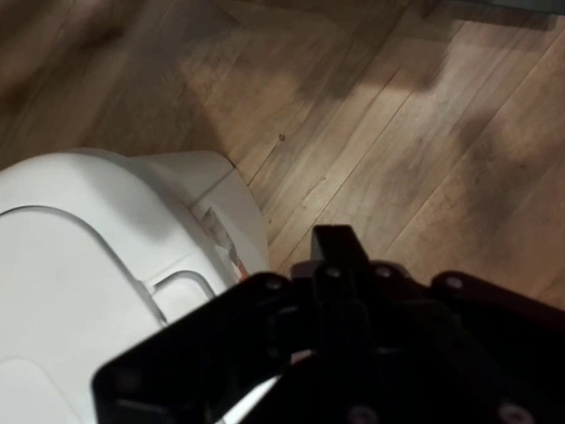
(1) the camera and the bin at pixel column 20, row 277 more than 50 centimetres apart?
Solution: No
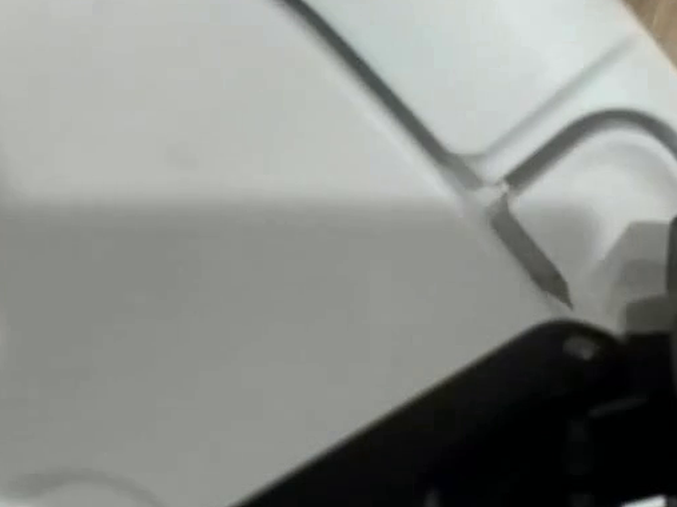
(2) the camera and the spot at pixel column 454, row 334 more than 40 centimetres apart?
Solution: No
